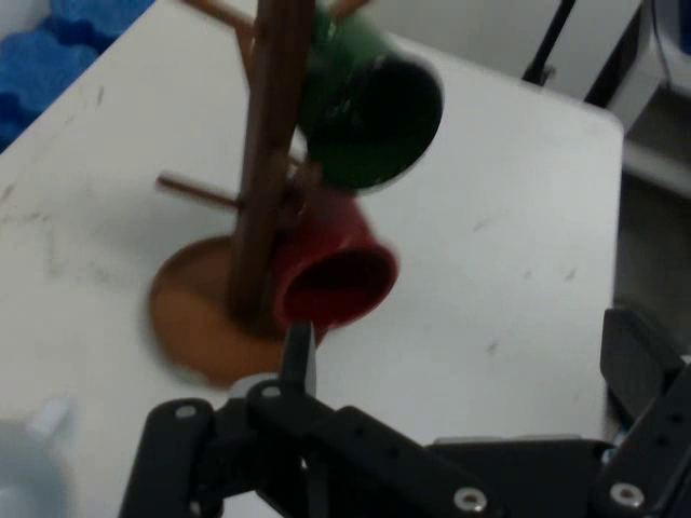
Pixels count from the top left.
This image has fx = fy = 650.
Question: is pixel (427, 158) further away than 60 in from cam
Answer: No.

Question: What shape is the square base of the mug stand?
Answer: It isn't square; it's round.

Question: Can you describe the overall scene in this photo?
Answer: A brown mug tree stands on a white, slightly scuffed table, with a green mug hanging above a red one. A black gripper reaches in from the bottom of the view. Something bright blue is at the upper left, and a pale, cloudy object is at the lower left.

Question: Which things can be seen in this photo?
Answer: A mug stand, a green mug, a red mug, a white table, a black gripper, a blue object and a pale object are in view.

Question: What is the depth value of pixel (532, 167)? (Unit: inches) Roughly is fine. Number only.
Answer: 30

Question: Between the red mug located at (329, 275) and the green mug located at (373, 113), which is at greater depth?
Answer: red mug

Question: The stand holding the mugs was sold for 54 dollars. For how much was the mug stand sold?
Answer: 54 dollars

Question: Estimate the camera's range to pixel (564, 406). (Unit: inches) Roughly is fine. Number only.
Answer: 22

